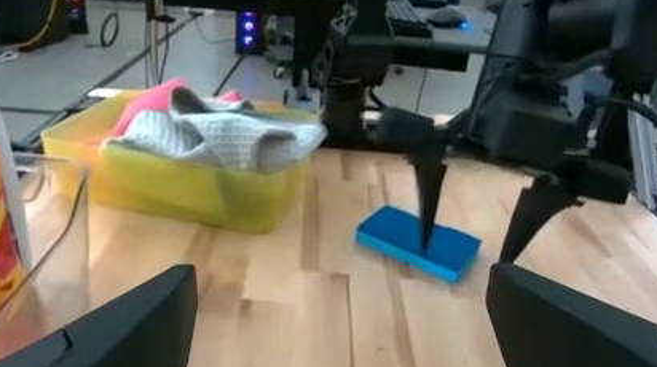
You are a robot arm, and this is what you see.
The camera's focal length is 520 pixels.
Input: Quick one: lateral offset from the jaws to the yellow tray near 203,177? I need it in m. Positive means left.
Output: +0.101
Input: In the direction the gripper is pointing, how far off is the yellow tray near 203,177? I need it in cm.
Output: 35.9
